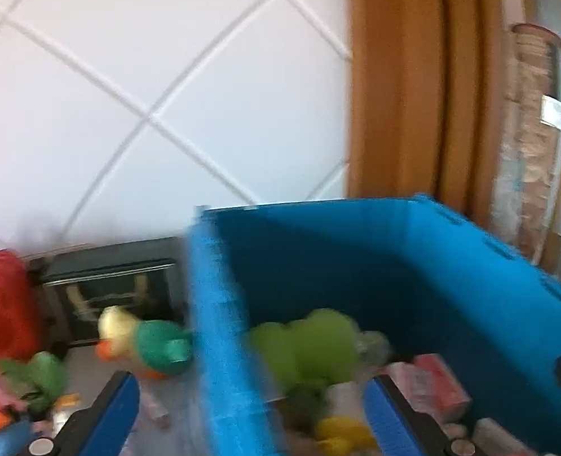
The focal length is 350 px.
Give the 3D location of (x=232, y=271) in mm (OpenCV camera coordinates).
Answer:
(-76, 69, 547)

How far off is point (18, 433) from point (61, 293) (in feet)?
0.965

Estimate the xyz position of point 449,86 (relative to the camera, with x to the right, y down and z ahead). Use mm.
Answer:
(415, -360, 730)

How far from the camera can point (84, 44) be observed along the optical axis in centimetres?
54.5

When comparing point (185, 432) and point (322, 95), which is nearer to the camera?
point (185, 432)

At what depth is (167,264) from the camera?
60.9 centimetres

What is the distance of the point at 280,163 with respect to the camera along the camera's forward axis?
792 millimetres

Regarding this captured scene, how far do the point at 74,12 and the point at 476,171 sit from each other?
103.3 centimetres

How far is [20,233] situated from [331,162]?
0.747 m

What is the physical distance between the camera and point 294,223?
553mm

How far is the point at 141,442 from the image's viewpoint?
414 millimetres

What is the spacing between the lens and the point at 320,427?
1.044 feet

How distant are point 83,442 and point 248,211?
47.2 centimetres

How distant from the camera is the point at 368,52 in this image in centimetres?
65.9

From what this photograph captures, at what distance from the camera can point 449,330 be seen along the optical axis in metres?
0.494

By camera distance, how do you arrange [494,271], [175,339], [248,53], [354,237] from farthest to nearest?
[248,53], [354,237], [175,339], [494,271]

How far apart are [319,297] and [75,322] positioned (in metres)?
0.484

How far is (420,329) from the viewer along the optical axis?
0.564 metres

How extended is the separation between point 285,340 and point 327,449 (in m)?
0.229

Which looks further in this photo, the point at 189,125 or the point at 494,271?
the point at 189,125

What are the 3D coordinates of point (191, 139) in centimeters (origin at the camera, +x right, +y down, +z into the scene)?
(-18.2, -19.1, 70.2)

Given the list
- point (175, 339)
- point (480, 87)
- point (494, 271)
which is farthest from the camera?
point (480, 87)

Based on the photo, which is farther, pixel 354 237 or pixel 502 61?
pixel 502 61
